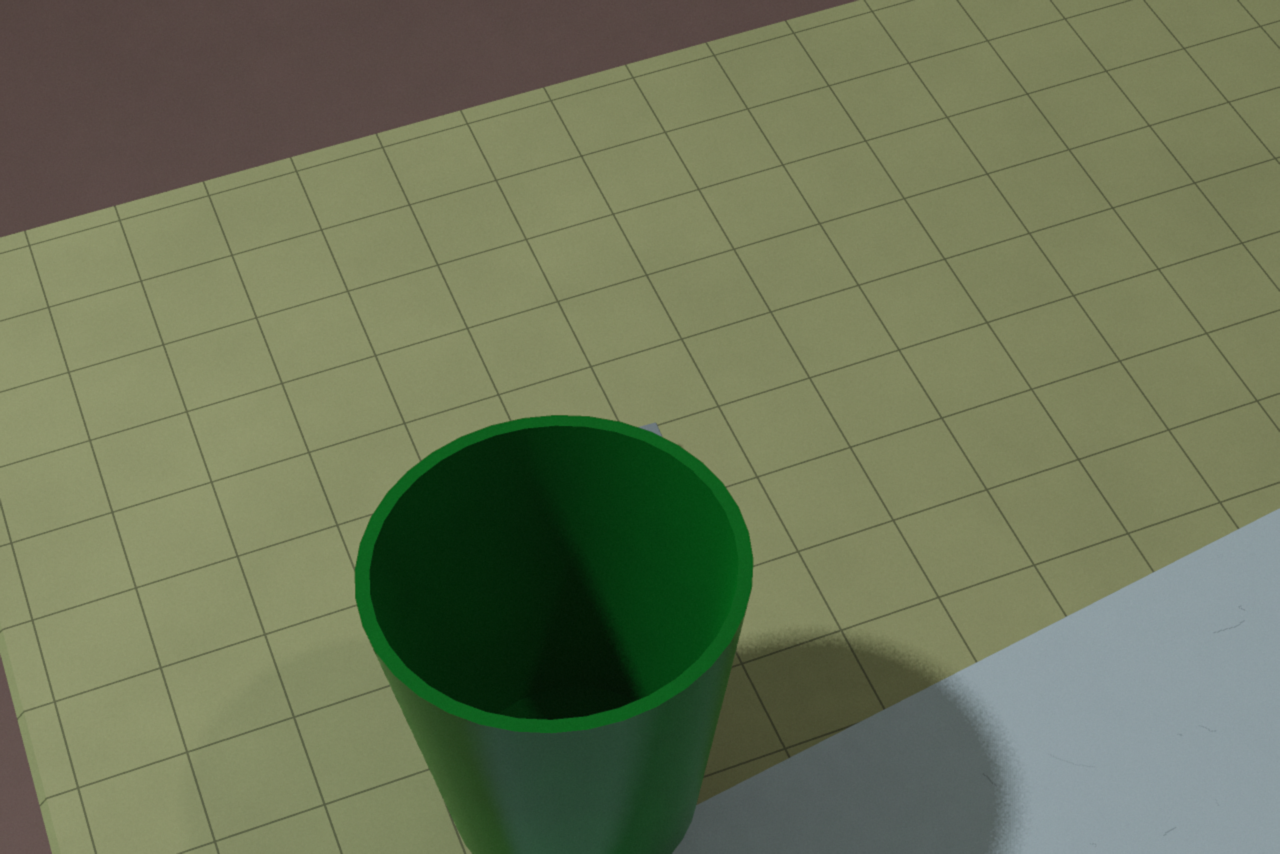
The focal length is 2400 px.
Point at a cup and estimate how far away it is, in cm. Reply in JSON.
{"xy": [559, 626], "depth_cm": 54.0}
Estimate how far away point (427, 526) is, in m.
0.502
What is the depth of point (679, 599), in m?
0.518
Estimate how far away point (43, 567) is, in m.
0.587
